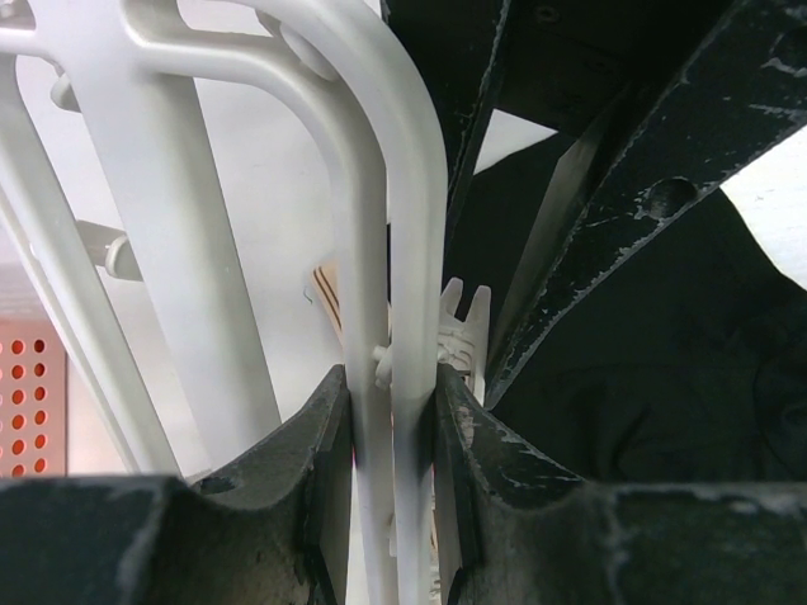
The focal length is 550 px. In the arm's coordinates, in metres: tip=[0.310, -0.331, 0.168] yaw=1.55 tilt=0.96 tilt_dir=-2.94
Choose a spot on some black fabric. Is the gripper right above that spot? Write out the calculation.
Black fabric: pixel (679, 381)
Spot straight below the gripper: (480, 353)
Offset right in the picture ≈ 0.098 m
Offset up in the picture ≈ -0.013 m
Picture right, in the arm's axes = (cos(yaw), sin(yaw)) = (cos(1.55), sin(1.55)) = (0.021, 1.000)
Picture up, in the arm's axes = (-sin(yaw), cos(yaw)) = (-1.000, 0.021)
Move = offset right · picture right + offset up · picture up = 0.098 · (0.021, 1.000) + (-0.013) · (-1.000, 0.021) = (0.015, 0.098) m
Goal = tip + move = (0.310, -0.331) + (0.015, 0.098) = (0.325, -0.233) m
Length of the move = √(0.015² + 0.098²) = 0.099 m
Lined up (within 0.02 m)? 0.099 ≥ 0.02, so no
